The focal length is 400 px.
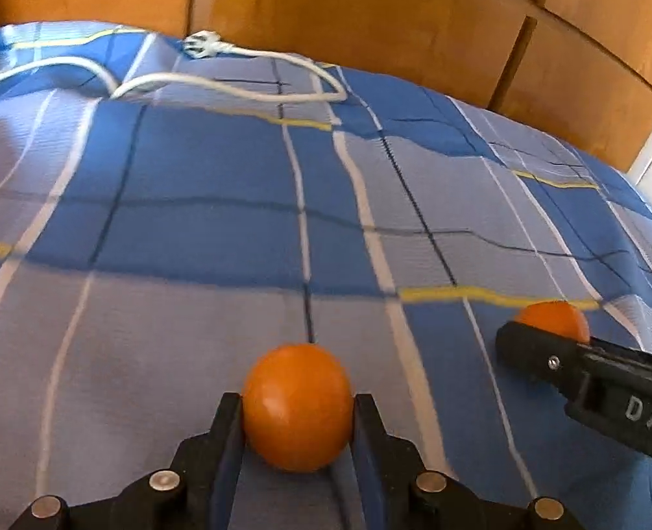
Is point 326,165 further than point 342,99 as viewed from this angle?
No

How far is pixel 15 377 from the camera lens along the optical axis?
103 millimetres

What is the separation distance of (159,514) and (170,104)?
24.5cm

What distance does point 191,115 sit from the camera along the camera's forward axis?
0.237 meters

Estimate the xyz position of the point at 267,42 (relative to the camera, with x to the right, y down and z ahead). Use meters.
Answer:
(-0.058, -0.243, 0.381)

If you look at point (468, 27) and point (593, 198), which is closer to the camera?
point (593, 198)

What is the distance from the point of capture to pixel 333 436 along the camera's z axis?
0.103 metres

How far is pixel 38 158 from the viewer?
0.609 ft

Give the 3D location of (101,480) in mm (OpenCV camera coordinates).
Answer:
(-66, 63, 91)

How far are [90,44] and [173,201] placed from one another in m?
0.274

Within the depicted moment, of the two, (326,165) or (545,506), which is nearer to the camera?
(545,506)

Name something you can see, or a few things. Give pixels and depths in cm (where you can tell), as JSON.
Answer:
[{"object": "white cable", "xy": [234, 96]}, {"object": "blue checked bed cover", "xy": [180, 213], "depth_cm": 18.4}]

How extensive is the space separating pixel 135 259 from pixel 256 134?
12.7cm

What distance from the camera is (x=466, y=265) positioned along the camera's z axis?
0.214 meters

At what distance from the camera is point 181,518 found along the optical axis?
0.063 meters

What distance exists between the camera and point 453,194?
0.265 metres

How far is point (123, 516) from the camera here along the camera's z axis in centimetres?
5.7

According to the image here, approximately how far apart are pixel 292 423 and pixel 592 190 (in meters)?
0.417
